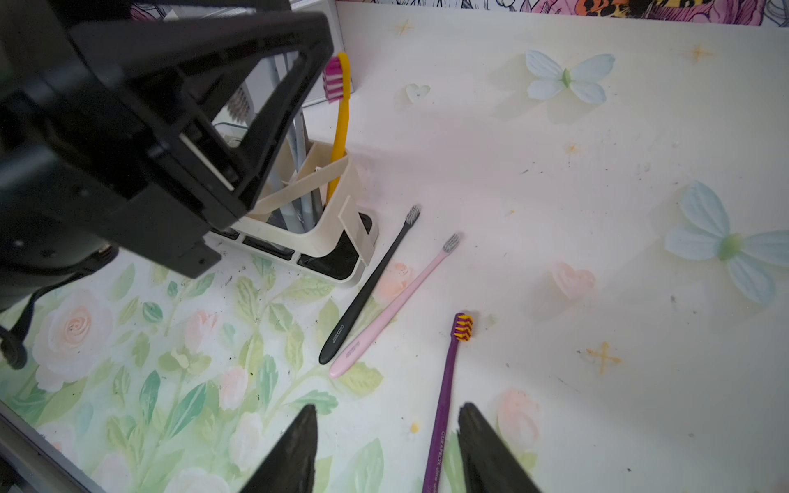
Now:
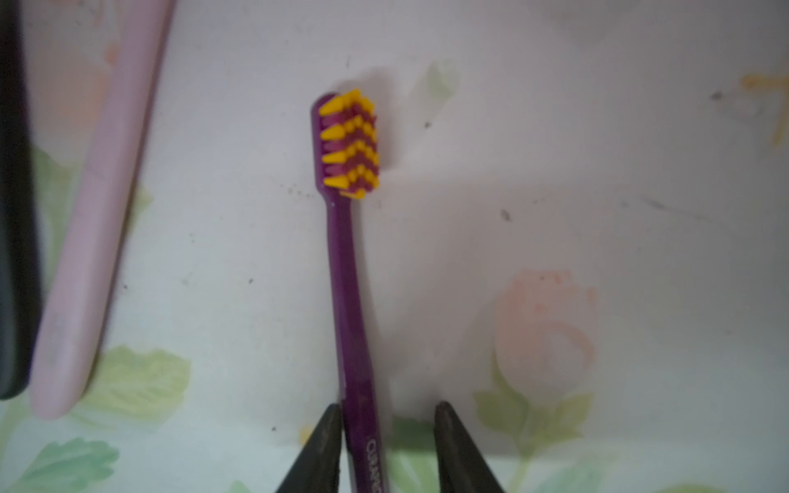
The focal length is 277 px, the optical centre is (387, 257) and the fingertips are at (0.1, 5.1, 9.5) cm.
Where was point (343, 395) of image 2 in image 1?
[438, 408]
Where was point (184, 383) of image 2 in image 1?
[377, 384]
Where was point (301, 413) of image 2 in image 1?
[415, 415]
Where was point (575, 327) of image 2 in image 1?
[530, 418]
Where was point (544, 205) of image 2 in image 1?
[521, 366]
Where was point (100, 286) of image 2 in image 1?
[368, 339]
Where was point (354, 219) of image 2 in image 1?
[458, 347]
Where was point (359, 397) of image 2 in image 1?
[444, 411]
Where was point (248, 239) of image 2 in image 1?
[421, 342]
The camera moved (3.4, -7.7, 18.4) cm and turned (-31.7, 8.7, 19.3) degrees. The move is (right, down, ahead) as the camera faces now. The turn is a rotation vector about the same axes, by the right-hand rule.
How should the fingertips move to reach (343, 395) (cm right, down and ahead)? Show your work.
Same point in image 1: (438, 408)
Lens distortion: small
Corrected for the turn = (438, 408) rotated by (31.7, -8.7, -19.3) degrees = (409, 228)
Shift in y = 228 - 395 = -167 px
Pixels from centre = 228 - 257 = -29 px
Depth = (focal length · move down - pixels from centre · move ahead) / shift = (277 · (-7.7) - (-29) · 18.4) / (-167) = (-2132.9 - (-533.6)) / (-167) = -1599.3 / (-167) = 9.6 cm
Right of the camera ≈ -1.5 cm
Down from the camera ≈ 4.4 cm
Offset = (right, down, depth) - fingertips = (-1.5, 4.4, 9.6) - (0.1, 5.1, 9.5) = (-1.6, -0.7, 0.1) cm
Between the fingers? yes
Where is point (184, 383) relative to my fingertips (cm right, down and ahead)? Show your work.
Same point in image 1: (377, 384)
Lens distortion: small
Corrected for the turn = (377, 384) rotated by (31.7, -8.7, -19.3) degrees = (351, 229)
Shift in x = 351 - 184 = 167 px
Pixels from centre = 351 - 387 = -36 px
Depth = (focal length · move right - pixels from centre · move ahead) / shift = (277 · 3.4 - (-36) · 18.4) / 167 = (941.8 - (-662.4)) / 167 = 1604.2 / 167 = 9.6 cm
Right of the camera ≈ -7.0 cm
Down from the camera ≈ 4.1 cm
Offset = (right, down, depth) - fingertips = (-7.0, 4.1, 9.6) - (0.1, 5.1, 9.5) = (-7.1, -1.0, 0.1) cm
Between the fingers? no
